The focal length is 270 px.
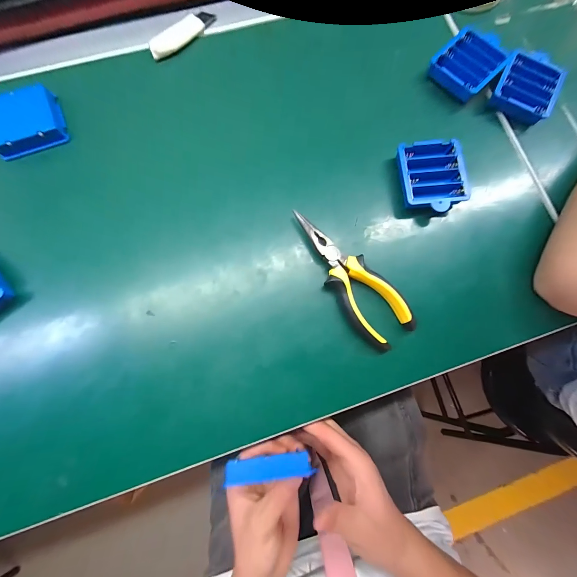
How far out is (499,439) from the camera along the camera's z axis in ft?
2.36

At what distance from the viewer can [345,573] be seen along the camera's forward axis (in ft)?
0.94

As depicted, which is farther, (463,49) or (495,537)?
(495,537)

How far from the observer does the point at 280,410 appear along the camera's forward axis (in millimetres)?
246

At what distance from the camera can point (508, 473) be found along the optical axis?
1172mm

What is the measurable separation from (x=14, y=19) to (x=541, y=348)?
2.789ft

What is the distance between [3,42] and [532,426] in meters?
1.08

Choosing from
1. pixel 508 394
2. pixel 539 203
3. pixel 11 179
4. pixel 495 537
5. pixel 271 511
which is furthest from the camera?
pixel 495 537

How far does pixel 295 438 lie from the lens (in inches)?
10.44

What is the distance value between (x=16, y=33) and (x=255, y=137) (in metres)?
0.29

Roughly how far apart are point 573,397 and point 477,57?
499mm

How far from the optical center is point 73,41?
0.33 m

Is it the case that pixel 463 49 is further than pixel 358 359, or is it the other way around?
pixel 463 49

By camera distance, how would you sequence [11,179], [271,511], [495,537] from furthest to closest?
[495,537], [11,179], [271,511]

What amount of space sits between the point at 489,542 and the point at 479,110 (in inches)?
56.54

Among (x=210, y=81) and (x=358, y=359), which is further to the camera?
(x=210, y=81)

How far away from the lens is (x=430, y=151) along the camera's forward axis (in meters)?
0.28

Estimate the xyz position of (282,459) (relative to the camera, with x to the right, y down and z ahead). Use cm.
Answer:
(-0.5, 13.6, 21.4)

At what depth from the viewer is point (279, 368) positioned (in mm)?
254

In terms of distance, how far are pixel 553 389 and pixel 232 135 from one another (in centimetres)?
69.1

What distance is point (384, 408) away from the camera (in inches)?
15.61

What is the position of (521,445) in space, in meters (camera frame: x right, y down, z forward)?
(0.576, 0.388, 0.665)

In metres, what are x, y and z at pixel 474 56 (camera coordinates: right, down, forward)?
(0.205, -0.256, 0.297)
